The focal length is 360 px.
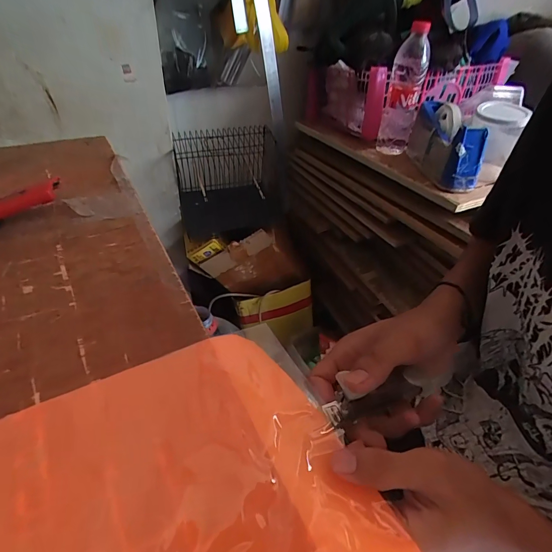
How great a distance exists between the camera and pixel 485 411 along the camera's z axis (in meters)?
0.339

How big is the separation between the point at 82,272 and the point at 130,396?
12.9 centimetres

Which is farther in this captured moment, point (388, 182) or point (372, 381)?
point (388, 182)

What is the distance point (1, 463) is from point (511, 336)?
0.366m

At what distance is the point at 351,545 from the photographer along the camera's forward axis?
18.3 cm

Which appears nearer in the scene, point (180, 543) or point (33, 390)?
point (180, 543)

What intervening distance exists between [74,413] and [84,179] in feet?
0.967

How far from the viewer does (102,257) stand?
313mm

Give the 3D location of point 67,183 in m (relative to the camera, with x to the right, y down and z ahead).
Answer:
(-0.236, -0.105, 0.404)

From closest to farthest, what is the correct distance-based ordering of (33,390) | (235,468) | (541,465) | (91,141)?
(235,468), (33,390), (541,465), (91,141)

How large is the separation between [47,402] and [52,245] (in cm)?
16.1

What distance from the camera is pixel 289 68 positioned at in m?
0.806

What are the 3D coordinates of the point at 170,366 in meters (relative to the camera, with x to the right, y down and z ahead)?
(-0.071, 0.061, 0.241)

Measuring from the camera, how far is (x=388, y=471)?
0.192 meters

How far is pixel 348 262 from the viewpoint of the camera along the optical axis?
2.858 feet

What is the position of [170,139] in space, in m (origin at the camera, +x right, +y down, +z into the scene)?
(-0.230, -0.298, 0.780)

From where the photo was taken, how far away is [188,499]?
18.7 centimetres

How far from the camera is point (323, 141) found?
90.2cm

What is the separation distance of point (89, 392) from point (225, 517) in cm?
11.1

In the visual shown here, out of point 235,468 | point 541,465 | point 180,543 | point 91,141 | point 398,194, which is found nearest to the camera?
point 180,543

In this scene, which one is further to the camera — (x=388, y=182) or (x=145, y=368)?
(x=388, y=182)

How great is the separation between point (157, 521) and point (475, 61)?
3.223 ft

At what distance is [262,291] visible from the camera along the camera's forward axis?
1.052 metres
